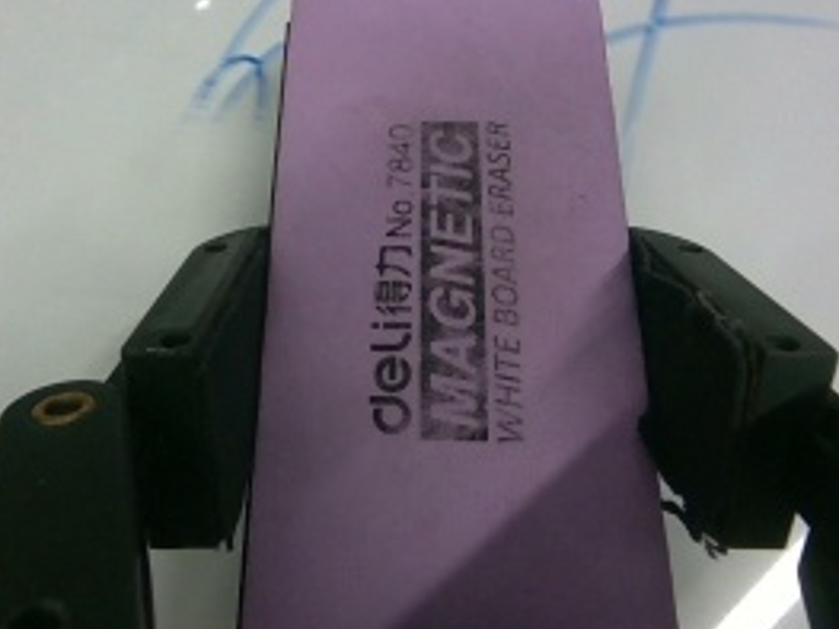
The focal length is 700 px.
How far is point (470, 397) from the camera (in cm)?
8.1
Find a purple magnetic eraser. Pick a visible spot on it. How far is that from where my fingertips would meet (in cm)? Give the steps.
Where the fingertips would meet: pixel (438, 305), depth ≈ 11.4 cm
Purple magnetic eraser: pixel (457, 512), depth ≈ 7.7 cm
Forward = object depth - fingertip depth = 7.7 - 11.4 = -3.7 cm
Right of the fingertips ≈ -0.1 cm
Down from the fingertips ≈ 2.1 cm
Total distance = √(forward² + right² + down²) = √((-3.7)² + (-0.1)² + 2.1²) = 4.3 cm
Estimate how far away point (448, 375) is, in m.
0.082
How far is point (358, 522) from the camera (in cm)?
7.7
